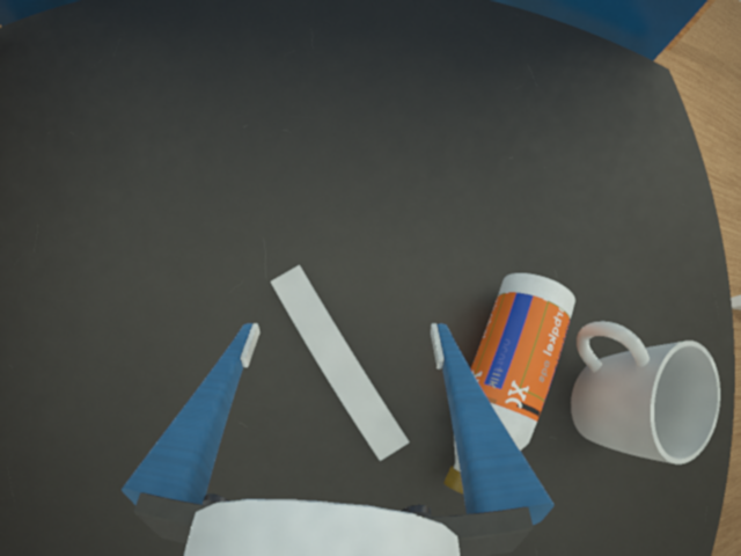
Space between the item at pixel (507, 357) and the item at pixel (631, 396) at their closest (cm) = 1.1 cm
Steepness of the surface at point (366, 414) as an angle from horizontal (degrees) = 0°
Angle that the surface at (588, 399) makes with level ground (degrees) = 86°
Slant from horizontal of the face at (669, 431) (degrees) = 89°
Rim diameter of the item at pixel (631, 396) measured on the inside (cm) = 7.8 cm
